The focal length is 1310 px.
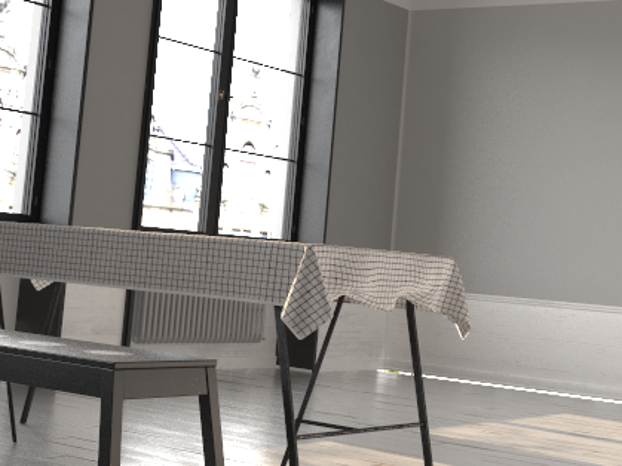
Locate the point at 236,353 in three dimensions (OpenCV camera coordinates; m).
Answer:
(-0.48, 0.78, 8.63)

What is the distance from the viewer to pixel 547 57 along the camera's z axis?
29.2 ft

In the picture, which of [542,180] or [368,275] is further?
[542,180]

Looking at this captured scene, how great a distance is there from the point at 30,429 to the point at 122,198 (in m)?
2.30

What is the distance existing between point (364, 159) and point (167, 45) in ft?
146

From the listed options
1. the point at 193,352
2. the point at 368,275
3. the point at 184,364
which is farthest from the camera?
the point at 193,352

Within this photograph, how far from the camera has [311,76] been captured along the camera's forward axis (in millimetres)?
8936

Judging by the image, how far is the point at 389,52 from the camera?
939cm

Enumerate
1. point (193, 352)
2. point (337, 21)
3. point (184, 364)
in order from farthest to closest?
point (337, 21), point (193, 352), point (184, 364)

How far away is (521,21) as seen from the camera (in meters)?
9.04

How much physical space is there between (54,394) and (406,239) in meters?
3.68

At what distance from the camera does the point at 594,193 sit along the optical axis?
28.3 ft

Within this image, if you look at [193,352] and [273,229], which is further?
[273,229]

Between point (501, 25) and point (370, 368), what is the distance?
8.48ft

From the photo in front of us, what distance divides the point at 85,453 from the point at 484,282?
4.81 metres

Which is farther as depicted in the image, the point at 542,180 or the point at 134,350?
the point at 542,180

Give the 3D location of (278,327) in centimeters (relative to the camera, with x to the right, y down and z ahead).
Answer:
(-9, 26, 372)

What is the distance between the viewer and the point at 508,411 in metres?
7.25

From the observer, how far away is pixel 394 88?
9462 mm

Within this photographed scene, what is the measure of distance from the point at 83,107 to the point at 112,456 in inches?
160

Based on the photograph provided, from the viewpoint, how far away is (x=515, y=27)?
9.06m

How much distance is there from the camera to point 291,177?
29.2 ft

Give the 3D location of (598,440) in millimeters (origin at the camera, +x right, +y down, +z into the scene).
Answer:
(1370, 981, 6286)
